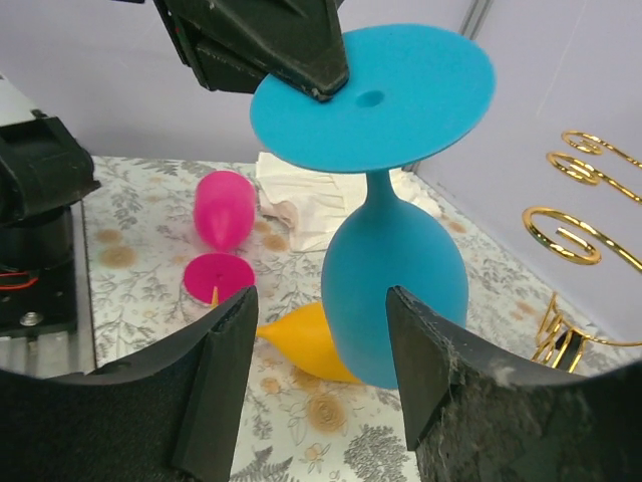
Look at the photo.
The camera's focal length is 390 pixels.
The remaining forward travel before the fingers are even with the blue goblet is 2.8 centimeters.
